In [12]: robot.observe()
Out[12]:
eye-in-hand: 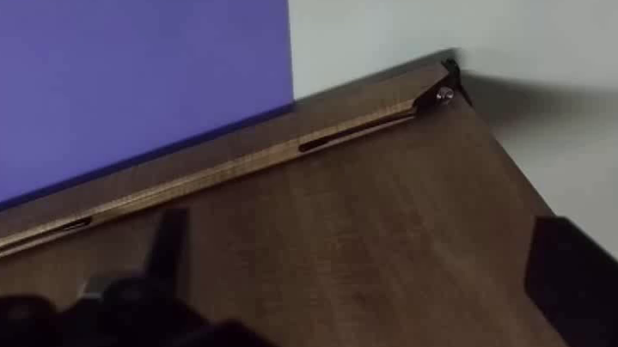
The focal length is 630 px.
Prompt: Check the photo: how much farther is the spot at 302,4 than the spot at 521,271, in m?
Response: Looks like 0.091m.

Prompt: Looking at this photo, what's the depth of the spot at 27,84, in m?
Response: Roughly 0.431m.

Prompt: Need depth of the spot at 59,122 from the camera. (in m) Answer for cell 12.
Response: Around 0.445m.

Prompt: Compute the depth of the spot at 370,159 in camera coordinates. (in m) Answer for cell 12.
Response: 0.433m from the camera.

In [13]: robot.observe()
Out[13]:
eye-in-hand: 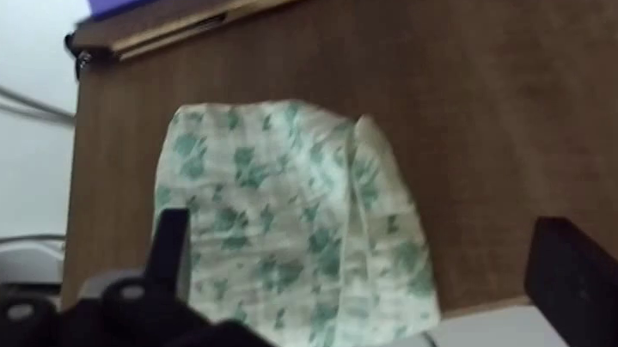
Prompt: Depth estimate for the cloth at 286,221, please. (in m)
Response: 0.329m from the camera.

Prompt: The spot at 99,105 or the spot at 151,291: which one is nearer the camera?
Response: The spot at 151,291, it seems.

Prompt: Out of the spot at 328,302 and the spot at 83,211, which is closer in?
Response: The spot at 328,302, it seems.

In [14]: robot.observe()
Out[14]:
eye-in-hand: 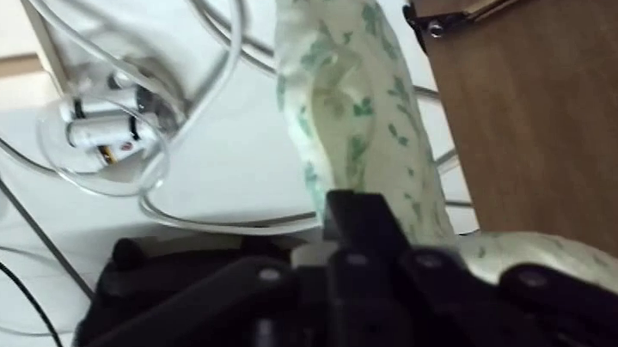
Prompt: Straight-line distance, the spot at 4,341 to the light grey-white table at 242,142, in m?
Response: Roughly 0.597m in a straight line.

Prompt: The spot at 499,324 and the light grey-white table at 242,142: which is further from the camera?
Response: My answer is the light grey-white table at 242,142.

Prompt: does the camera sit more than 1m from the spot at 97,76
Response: No.

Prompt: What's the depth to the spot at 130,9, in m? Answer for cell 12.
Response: About 0.425m.

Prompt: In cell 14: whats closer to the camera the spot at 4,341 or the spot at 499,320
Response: The spot at 499,320 is in front.

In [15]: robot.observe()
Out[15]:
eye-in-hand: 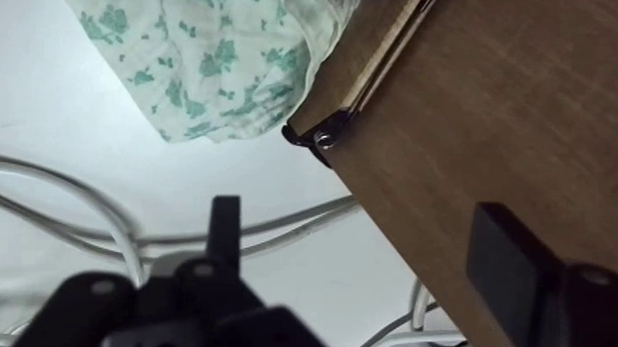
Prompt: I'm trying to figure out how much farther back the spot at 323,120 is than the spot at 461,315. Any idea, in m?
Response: Looks like 0.051m.

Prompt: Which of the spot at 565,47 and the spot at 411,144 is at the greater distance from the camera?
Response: It's the spot at 411,144.

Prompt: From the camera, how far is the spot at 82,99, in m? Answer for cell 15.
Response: Close to 0.366m.

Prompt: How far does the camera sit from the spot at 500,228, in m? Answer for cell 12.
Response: 0.376m from the camera.

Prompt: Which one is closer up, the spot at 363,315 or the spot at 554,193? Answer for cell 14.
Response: The spot at 363,315 is closer to the camera.

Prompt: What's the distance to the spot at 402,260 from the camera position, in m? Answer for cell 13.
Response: Maybe 0.285m.

